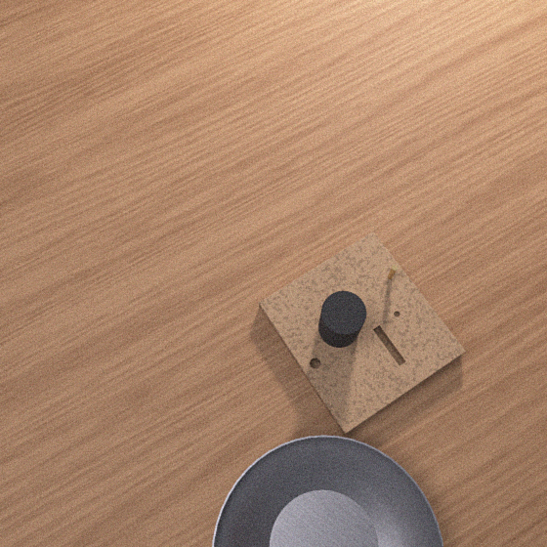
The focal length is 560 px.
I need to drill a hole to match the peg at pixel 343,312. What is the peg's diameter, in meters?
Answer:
~0.031 m.
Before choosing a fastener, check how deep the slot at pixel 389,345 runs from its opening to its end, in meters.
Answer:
~0.009 m.
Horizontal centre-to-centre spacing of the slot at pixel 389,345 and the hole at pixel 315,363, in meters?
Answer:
~0.058 m.
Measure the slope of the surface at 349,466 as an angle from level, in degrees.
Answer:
~32°.
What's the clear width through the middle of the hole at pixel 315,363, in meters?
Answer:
~0.008 m.
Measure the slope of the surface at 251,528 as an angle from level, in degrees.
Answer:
~29°.
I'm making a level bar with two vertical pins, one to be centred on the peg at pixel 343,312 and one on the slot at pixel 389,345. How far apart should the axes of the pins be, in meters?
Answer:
~0.040 m.
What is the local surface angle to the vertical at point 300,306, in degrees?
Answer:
~90°.
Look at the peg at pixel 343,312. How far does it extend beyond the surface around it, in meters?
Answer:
~0.044 m.
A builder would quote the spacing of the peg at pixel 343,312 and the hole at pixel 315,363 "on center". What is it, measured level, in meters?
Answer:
~0.033 m.
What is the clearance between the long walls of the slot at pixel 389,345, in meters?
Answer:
~0.006 m.
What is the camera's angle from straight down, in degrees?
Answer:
~20°.
